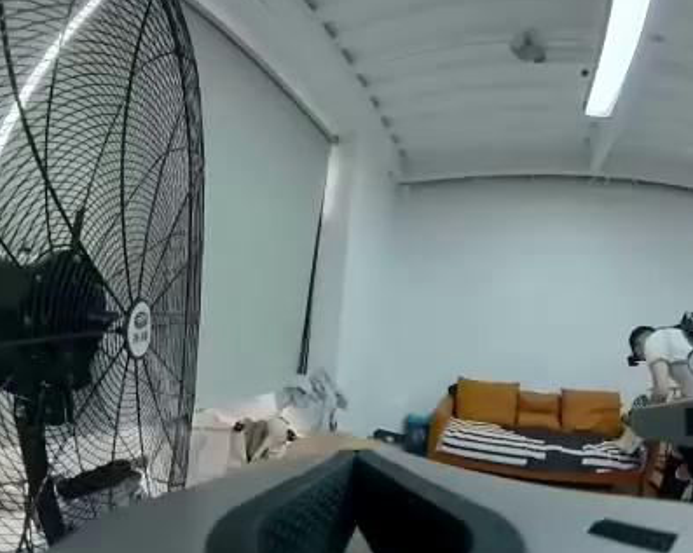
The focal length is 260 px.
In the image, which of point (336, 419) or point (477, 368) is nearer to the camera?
point (336, 419)

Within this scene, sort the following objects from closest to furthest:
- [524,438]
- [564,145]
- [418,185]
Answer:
[524,438]
[564,145]
[418,185]

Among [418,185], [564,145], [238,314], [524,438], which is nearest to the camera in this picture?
[238,314]

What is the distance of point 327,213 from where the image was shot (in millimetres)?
1944

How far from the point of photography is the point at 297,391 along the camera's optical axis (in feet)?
4.548

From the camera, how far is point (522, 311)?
205.4cm

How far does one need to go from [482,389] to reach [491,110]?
2273 mm

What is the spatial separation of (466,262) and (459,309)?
0.456m

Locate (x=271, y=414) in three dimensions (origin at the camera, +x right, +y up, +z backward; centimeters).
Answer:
(-49.7, -88.2, -152.3)

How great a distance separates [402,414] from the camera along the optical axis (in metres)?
2.261

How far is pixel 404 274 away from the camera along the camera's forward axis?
2613 mm

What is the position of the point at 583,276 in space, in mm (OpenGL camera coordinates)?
(2087, 84, -1872)

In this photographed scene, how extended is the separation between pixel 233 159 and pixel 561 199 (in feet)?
8.909

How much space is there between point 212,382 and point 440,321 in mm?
1979

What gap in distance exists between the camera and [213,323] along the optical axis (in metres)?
1.131

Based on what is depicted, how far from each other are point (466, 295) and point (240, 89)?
2.290 meters

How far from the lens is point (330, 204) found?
1.945m

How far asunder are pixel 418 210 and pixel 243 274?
2016mm

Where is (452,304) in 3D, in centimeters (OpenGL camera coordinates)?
(99.2, -24.2, -234.6)

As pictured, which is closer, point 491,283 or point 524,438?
point 524,438

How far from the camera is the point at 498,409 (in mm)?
1769

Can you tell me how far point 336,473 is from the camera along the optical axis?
0.264 feet

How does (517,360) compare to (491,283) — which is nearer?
(517,360)
